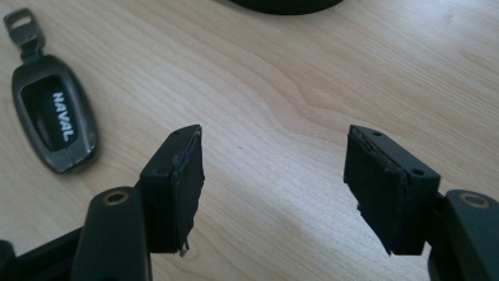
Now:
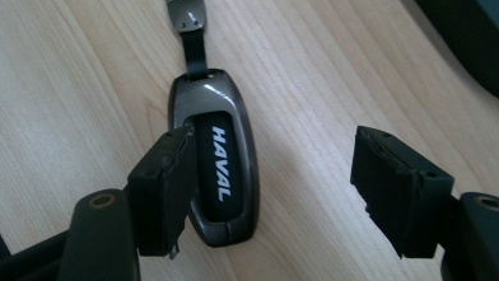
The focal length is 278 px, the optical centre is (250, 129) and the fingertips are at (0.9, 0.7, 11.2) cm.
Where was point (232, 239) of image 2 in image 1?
[75, 164]
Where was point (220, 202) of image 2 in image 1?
[65, 141]
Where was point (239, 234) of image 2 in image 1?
[80, 158]
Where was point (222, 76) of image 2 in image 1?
[51, 58]
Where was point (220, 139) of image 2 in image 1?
[59, 99]
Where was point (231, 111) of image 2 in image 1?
[59, 76]
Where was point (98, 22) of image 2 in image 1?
out of view
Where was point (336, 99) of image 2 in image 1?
[151, 52]
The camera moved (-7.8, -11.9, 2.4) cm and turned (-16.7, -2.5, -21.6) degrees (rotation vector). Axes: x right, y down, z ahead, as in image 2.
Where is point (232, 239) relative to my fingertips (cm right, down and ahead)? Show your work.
In image 1: (75, 164)
Lens distortion: small
Corrected for the turn = (75, 164) rotated by (16.7, 2.5, 21.6) degrees = (99, 18)
Parallax in y = 18 - 239 = -221 px
Pixels from centre = 18 - 129 = -111 px
Depth = (focal length × move down - pixels from centre × move ahead) / parallax = (278 × (-11.9) - (-111) × 2.4) / (-221) = (-3308.2 - (-266.4)) / (-221) = -3041.8 / (-221) = 13.8 cm
Right of the camera = (x - centre x) × depth / focal length = (232 - 250) × 13.8 / 278 = -0.9 cm
Down from the camera = (y - centre y) × depth / focal length = (239 - 129) × 13.8 / 278 = 5.5 cm
Offset = (right, down, depth) - fingertips = (-0.9, 5.5, 13.8) - (0.9, 0.7, 11.2) = (-1.8, 4.8, 2.6) cm
If I closed now, would that point be between the fingertips? no
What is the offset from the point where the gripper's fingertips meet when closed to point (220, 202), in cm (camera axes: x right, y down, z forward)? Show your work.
In image 1: (65, 141)
Lens distortion: small
Corrected for the turn = (65, 141) rotated by (16.7, 2.5, 21.6) degrees = (95, -10)
Parallax in y = -10 - 202 = -212 px
Pixels from centre = -10 - 129 = -139 px
Depth = (focal length × move down - pixels from centre × move ahead) / parallax = (278 × (-11.9) - (-139) × 2.4) / (-212) = (-3308.2 - (-333.6)) / (-212) = -2974.6 / (-212) = 14.0 cm
Right of the camera = (x - centre x) × depth / focal length = (220 - 250) × 14.0 / 278 = -1.5 cm
Down from the camera = (y - centre y) × depth / focal length = (202 - 129) × 14.0 / 278 = 3.7 cm
Offset = (right, down, depth) - fingertips = (-1.5, 3.7, 14.0) - (0.9, 0.7, 11.2) = (-2.4, 3.0, 2.8) cm
If I closed now, would that point be between the fingertips? no
